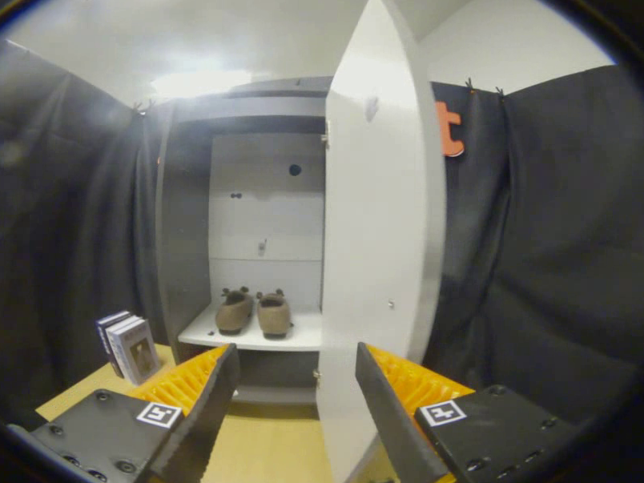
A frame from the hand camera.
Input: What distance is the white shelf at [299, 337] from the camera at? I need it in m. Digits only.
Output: 0.550
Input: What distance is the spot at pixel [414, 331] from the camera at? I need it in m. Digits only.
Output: 0.143
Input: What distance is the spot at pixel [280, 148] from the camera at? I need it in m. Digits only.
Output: 0.765
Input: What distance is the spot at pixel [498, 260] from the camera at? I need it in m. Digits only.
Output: 0.839
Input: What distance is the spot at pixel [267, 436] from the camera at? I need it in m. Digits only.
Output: 0.477
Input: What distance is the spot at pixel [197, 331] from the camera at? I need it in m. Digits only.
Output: 0.527
